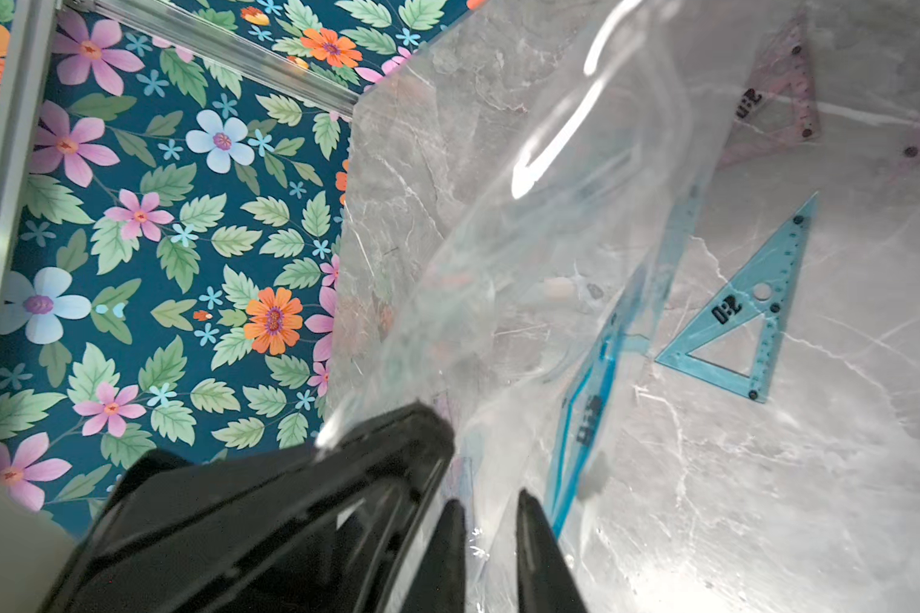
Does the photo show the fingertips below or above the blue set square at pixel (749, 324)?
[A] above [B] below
B

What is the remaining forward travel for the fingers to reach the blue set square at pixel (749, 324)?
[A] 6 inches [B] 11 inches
A

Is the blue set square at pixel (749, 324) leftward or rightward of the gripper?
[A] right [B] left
A

